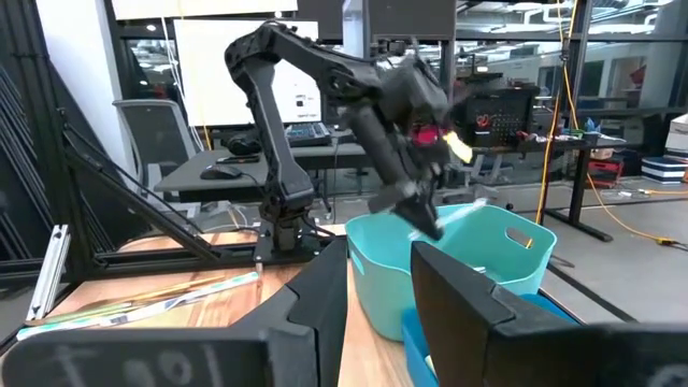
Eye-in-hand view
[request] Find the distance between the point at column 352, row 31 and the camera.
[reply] Around 46.5 inches
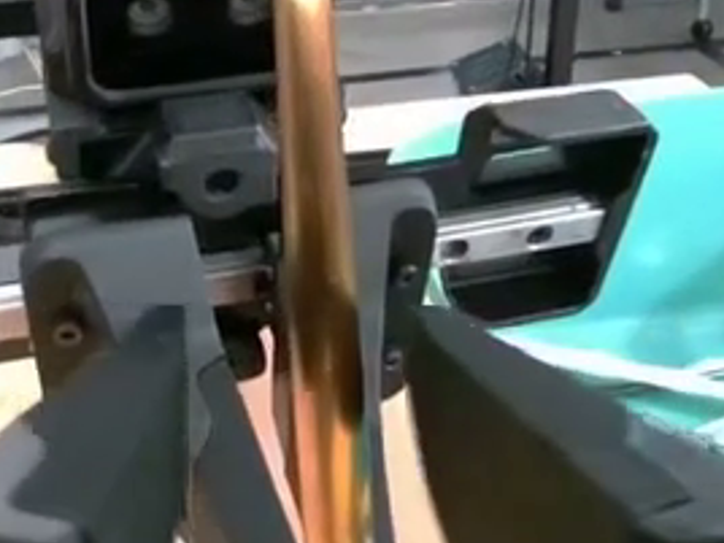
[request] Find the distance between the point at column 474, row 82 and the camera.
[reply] Around 105.7 inches
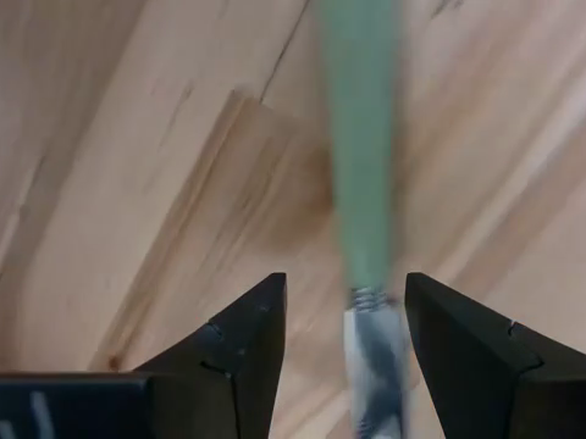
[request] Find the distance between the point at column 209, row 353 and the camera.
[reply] Around 2.5 inches
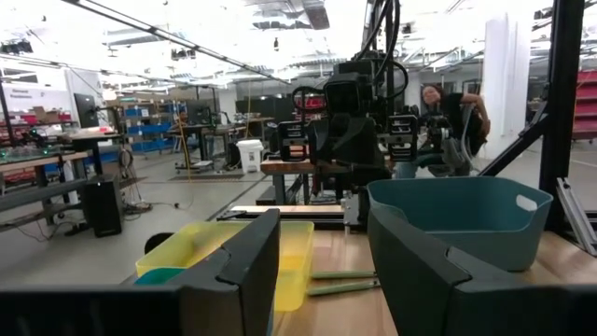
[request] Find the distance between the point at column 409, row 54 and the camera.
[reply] Around 201.1 inches
